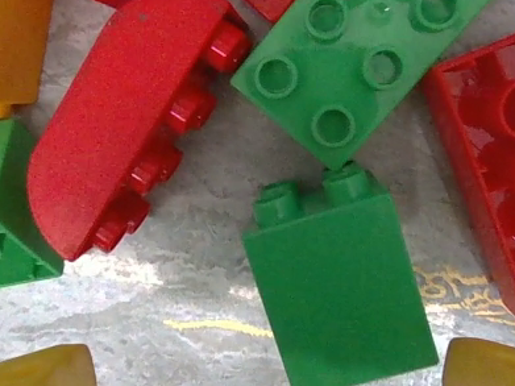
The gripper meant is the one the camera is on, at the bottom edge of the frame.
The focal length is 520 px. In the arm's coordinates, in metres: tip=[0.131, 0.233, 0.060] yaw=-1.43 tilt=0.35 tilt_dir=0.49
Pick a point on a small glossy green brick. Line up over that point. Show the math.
Small glossy green brick: at (336, 283)
Where the gripper would land: (278, 334)
Error right in the image ~ 0.012 m
Error up in the image ~ 0.010 m
Image right, in the arm's axes = (cos(yaw), sin(yaw)) = (cos(-1.43), sin(-1.43)) = (0.140, -0.990)
Image up, in the arm's axes = (-sin(yaw), cos(yaw)) = (0.990, 0.140)
Move = error right * image right + error up * image up = 0.012 * (0.140, -0.990) + 0.010 * (0.990, 0.140) = (0.012, -0.010) m
Goal = tip + move = (0.131, 0.233) + (0.012, -0.010) = (0.143, 0.223) m
Distance to move = sqrt(0.012**2 + (-0.010)**2) = 0.016 m
Lined up before moving (within 0.02 m)? 0.016 < 0.02, so yes
